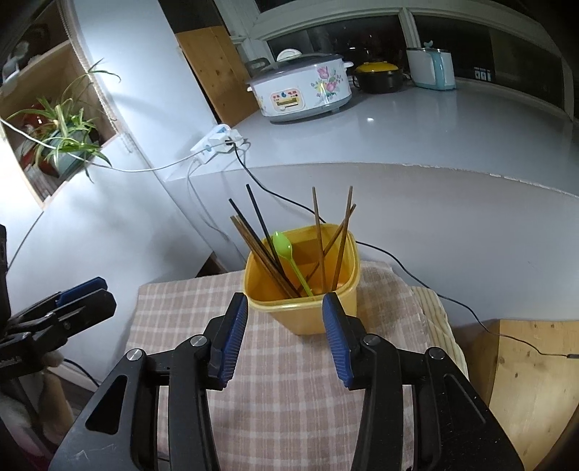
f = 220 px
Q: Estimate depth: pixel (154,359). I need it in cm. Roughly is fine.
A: 6 centimetres
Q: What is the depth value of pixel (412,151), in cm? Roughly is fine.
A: 27 centimetres
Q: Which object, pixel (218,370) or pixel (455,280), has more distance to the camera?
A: pixel (455,280)
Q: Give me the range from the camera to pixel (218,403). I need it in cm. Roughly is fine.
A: 29 centimetres
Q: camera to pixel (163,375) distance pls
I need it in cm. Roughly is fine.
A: 6 centimetres
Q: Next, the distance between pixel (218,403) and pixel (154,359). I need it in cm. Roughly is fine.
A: 32 centimetres
